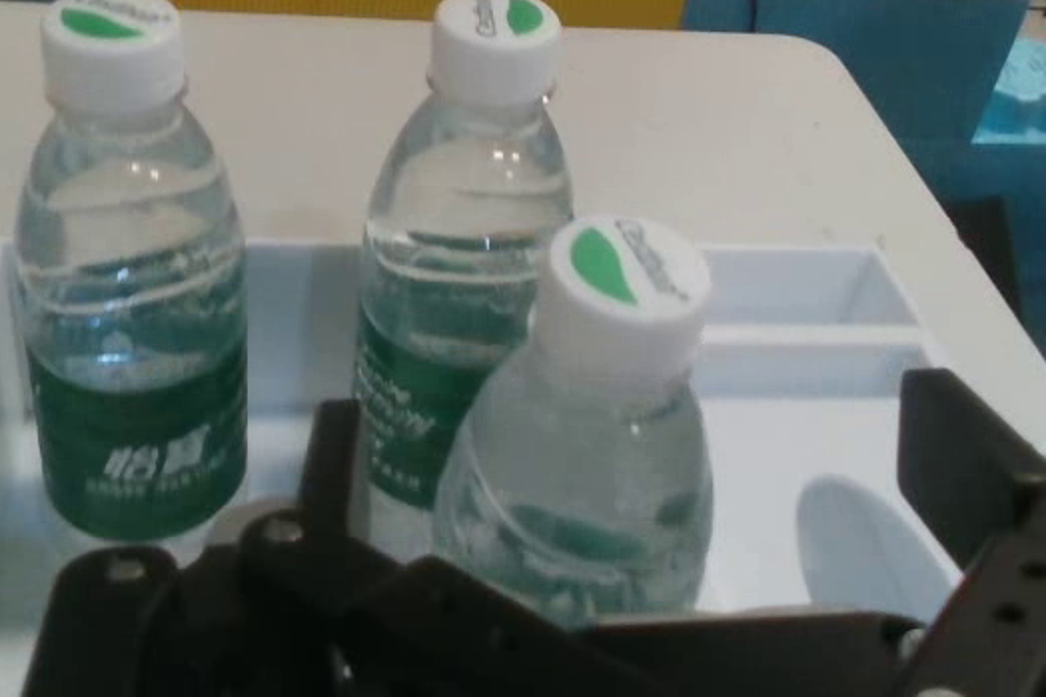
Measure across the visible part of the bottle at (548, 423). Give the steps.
Actual size ≈ 4.8 cm
Endpoints: (466, 423), (701, 423)
Size in the image = 701 - 466 = 235 px
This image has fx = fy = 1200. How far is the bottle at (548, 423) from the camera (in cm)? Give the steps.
Depth = focal length * actual size / size in the image = 1200 * 4.8 / 235 = 24.5 cm
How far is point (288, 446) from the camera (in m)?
0.427
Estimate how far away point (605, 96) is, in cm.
64.2
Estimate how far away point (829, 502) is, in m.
0.343
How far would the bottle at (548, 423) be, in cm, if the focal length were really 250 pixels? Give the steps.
Depth = focal length * actual size / size in the image = 250 * 4.8 / 235 = 5.1 cm
